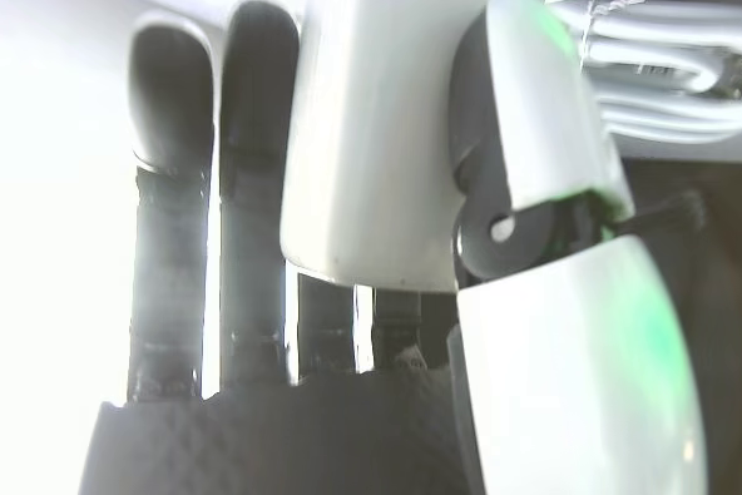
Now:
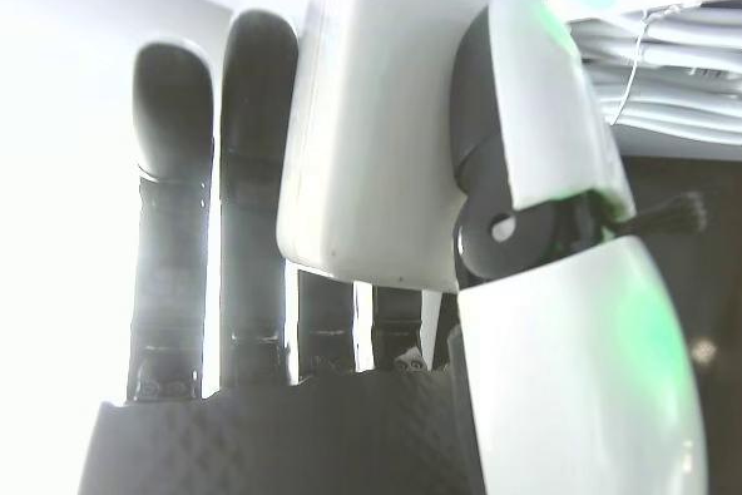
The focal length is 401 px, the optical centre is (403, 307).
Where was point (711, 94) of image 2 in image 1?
[660, 92]
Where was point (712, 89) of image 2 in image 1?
[661, 87]
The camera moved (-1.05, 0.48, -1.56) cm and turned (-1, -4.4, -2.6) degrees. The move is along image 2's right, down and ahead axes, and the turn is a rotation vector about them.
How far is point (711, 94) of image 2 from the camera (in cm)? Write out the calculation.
In image 1: (660, 92)
Lens distortion: too large to triangulate
Estimated depth: about 18.8 cm
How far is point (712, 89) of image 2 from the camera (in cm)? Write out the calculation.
In image 1: (661, 87)
Lens distortion: too large to triangulate
Estimated depth: about 18.8 cm
